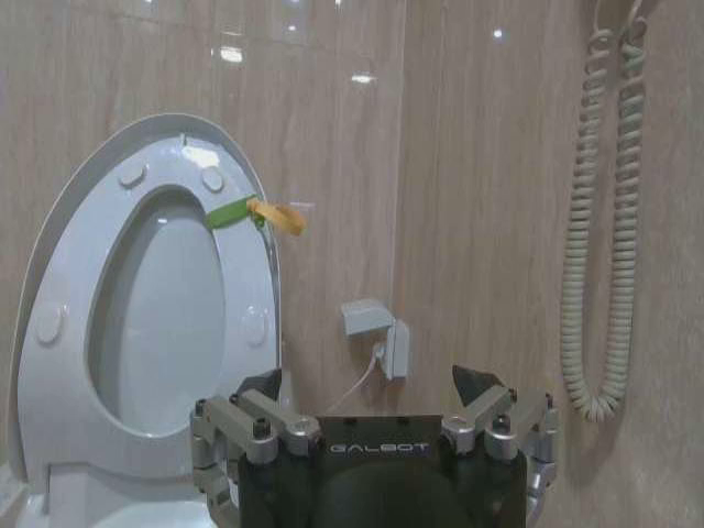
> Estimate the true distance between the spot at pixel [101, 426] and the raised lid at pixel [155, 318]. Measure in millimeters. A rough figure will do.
About 146 mm
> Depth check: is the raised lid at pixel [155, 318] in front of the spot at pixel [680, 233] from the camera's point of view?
No
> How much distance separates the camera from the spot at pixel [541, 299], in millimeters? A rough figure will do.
About 420 mm
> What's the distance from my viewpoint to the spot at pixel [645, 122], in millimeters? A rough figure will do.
About 301 mm
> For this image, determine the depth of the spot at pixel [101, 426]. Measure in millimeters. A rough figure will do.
About 518 mm
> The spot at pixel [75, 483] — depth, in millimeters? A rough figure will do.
About 525 mm
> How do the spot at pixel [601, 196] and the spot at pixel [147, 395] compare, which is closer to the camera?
The spot at pixel [601, 196]
